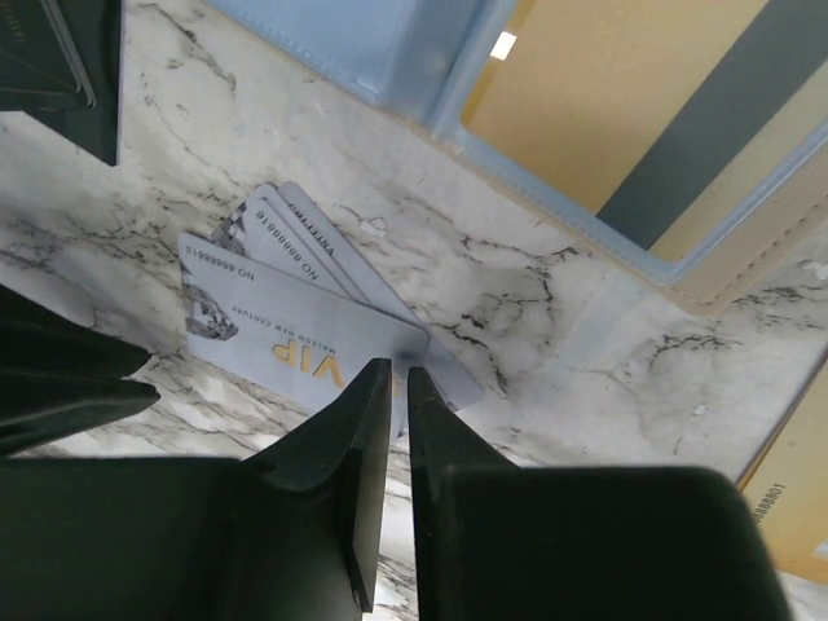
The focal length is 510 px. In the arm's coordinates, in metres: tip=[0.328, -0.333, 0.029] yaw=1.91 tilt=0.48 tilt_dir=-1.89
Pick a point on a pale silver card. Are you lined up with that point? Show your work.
Pale silver card: pixel (291, 337)
Spot straight below the gripper: (409, 360)
Gap right in the image: about -0.043 m
Gap up in the image: about -0.002 m
Image right, in the arm's axes = (cos(yaw), sin(yaw)) = (cos(1.91), sin(1.91)) = (-0.333, 0.943)
Image up, in the arm's axes = (-sin(yaw), cos(yaw)) = (-0.943, -0.333)
Move = gap right * image right + gap up * image up = -0.043 * (-0.333, 0.943) + (-0.002) * (-0.943, -0.333) = (0.016, -0.040) m
New position = tip + move = (0.328, -0.333) + (0.016, -0.040) = (0.344, -0.373) m
Length of the move = sqrt(0.016^2 + (-0.040)^2) = 0.043 m
Lined up (within 0.02 m)? 0.043 >= 0.02, so no
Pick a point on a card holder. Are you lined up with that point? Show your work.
Card holder: pixel (653, 126)
Spot straight below the gripper: (409, 360)
Gap right in the image: about 0.053 m
Gap up in the image: about 0.077 m
Image right, in the arm's axes = (cos(yaw), sin(yaw)) = (cos(1.91), sin(1.91)) = (-0.333, 0.943)
Image up, in the arm's axes = (-sin(yaw), cos(yaw)) = (-0.943, -0.333)
Move = gap right * image right + gap up * image up = 0.053 * (-0.333, 0.943) + 0.077 * (-0.943, -0.333) = (-0.090, 0.024) m
New position = tip + move = (0.328, -0.333) + (-0.090, 0.024) = (0.238, -0.309) m
Length of the move = sqrt((-0.090)^2 + 0.024^2) = 0.093 m
Lined up (within 0.02 m)? 0.093 >= 0.02, so no
